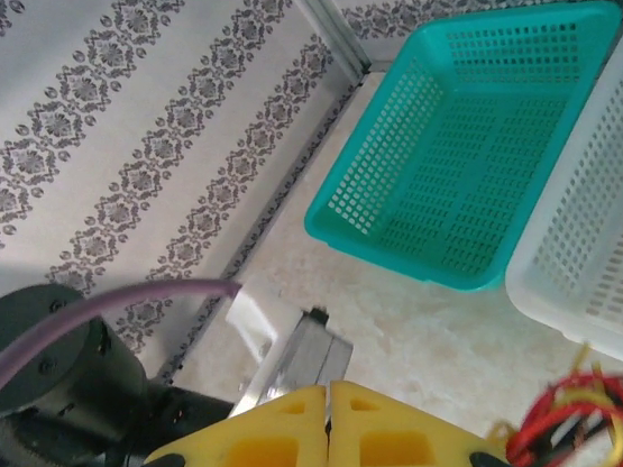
Of pixel [479, 419] and pixel [62, 326], the more remote from the camera is pixel [479, 419].
The vector from pixel [557, 49] to pixel [93, 110] has a length of 0.600 metres.
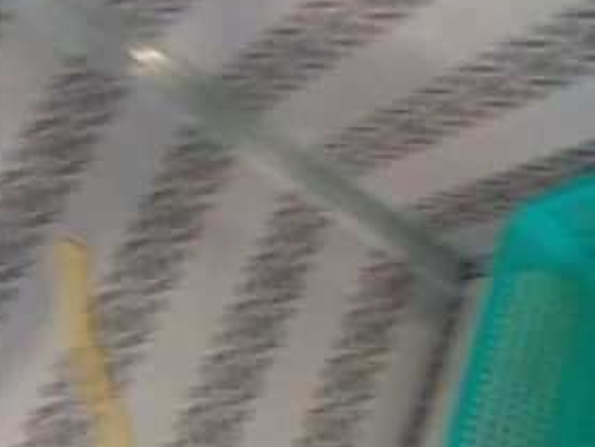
Of pixel [479, 333] and pixel [267, 441], the more remote from the camera is pixel [267, 441].
The vector from pixel [562, 259] to pixel [479, 333] has a length of 0.117 metres.
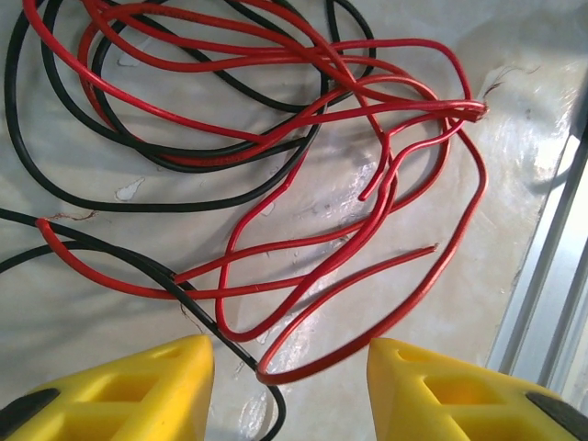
Of pixel [569, 60] and pixel [148, 84], the more remote from the camera is pixel [569, 60].
The vector from pixel [148, 84] to pixel [459, 271] has a length of 0.169 metres.
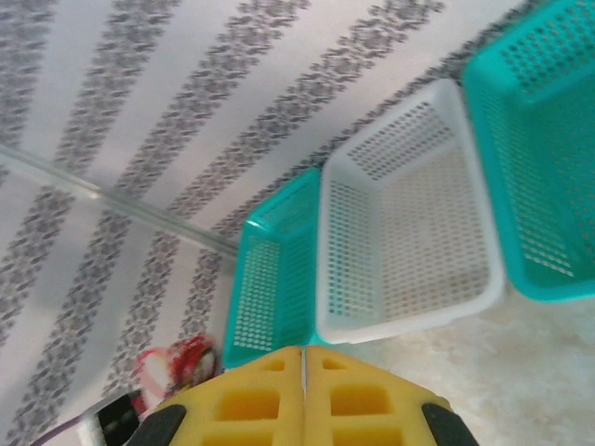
Of pixel [307, 135] and pixel [248, 42], the more remote from the camera is pixel [307, 135].
The vector from pixel [436, 78] to pixel [307, 135] has a length of 0.244 metres.
